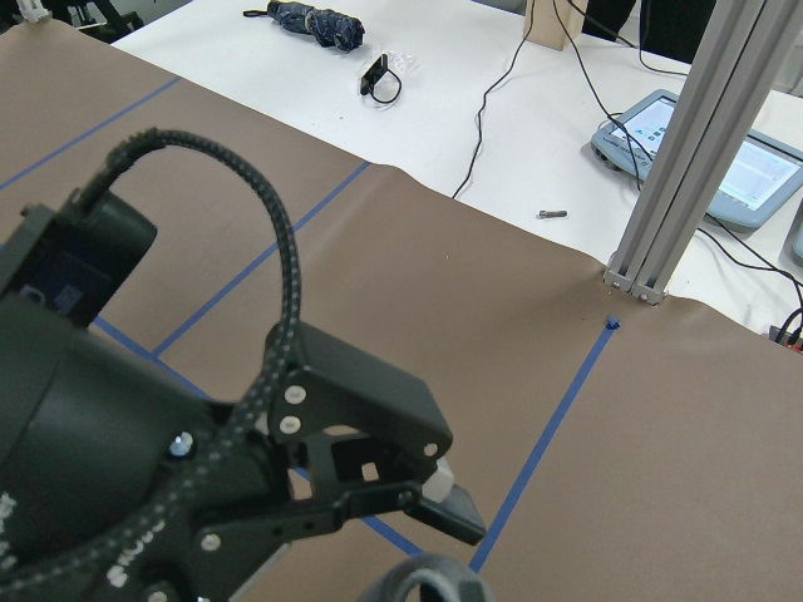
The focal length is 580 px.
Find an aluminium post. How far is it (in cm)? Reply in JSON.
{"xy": [678, 190], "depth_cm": 54.7}
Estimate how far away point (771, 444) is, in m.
0.558
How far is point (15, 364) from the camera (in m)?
0.149
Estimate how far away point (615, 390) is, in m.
0.599
